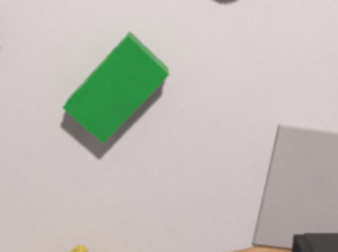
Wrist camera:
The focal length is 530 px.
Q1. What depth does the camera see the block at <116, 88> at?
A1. 0.277 m

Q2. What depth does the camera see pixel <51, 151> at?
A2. 0.310 m

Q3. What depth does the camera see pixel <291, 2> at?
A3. 0.291 m

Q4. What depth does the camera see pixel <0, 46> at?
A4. 0.292 m

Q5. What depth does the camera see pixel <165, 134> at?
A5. 0.309 m

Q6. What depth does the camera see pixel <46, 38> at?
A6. 0.292 m

